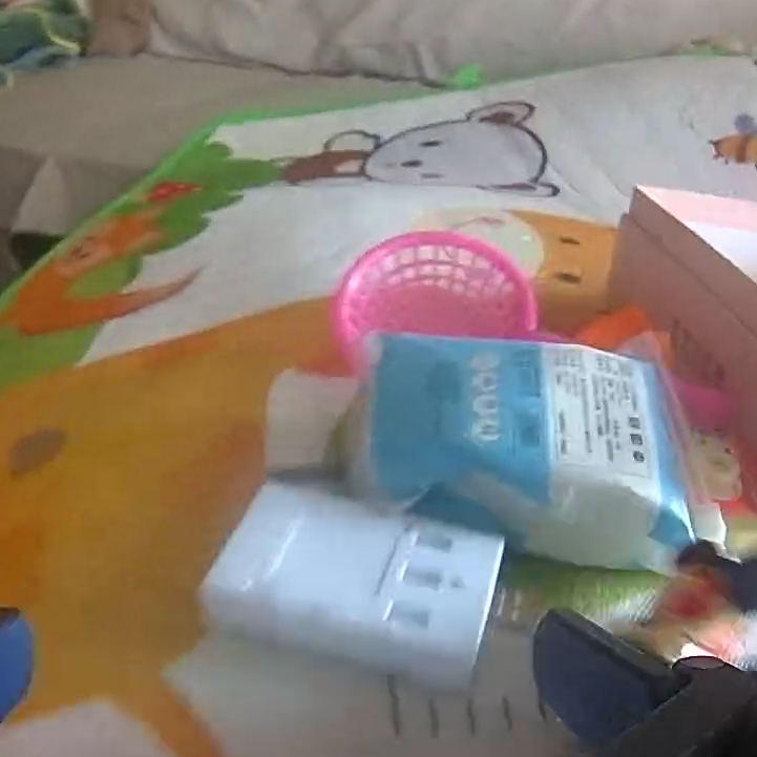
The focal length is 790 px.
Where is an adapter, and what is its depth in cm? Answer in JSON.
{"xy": [352, 582], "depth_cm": 21.2}
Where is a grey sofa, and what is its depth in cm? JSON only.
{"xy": [278, 15], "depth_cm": 138.3}
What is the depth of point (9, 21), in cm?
133.1
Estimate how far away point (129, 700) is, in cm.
19.8
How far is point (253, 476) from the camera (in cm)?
27.6
